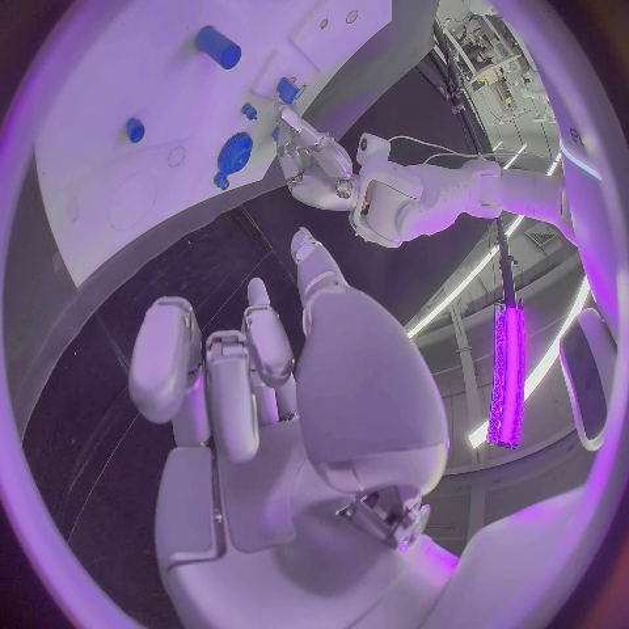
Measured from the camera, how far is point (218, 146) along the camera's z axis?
0.181 meters

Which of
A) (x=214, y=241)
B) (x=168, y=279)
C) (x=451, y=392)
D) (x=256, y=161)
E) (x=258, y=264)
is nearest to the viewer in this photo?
(x=256, y=161)

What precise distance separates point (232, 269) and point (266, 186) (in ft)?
1.688

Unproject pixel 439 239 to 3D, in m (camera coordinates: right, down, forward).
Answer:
(0.854, -0.392, 0.926)

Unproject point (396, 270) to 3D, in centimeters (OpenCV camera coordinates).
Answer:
(57.8, -23.0, 106.7)

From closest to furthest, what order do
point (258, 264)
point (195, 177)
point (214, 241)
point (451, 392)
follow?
point (195, 177)
point (214, 241)
point (258, 264)
point (451, 392)

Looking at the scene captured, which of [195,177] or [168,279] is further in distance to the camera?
[168,279]

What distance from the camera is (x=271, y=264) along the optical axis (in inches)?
42.34

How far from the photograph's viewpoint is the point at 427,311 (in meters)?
2.028

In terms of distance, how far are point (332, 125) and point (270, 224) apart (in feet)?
2.061

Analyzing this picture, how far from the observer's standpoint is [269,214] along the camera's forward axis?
928 millimetres

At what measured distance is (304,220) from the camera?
933 mm

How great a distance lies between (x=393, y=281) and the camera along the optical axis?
3.620ft

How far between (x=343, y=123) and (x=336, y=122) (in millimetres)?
77

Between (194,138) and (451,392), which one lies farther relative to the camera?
(451,392)

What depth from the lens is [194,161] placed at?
16.7 centimetres

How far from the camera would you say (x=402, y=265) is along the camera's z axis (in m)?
1.045

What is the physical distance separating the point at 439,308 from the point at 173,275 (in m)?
2.669

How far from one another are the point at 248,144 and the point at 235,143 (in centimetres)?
2.7

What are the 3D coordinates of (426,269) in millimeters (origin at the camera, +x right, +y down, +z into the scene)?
(811, -247, 1043)

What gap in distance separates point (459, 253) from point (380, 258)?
2.090 ft

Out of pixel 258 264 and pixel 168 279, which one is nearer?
pixel 168 279

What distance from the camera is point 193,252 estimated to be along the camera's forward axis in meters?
0.687
